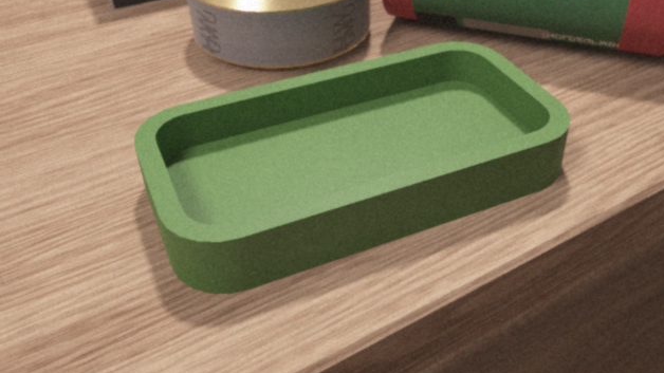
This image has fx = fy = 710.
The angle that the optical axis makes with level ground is 39°.
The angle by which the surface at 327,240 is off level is 90°.
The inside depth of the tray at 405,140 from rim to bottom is 15 millimeters.
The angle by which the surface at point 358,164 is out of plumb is 90°.
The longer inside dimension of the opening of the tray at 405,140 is 130 millimeters.
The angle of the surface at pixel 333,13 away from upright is 0°.
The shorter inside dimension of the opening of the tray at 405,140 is 63 millimeters.
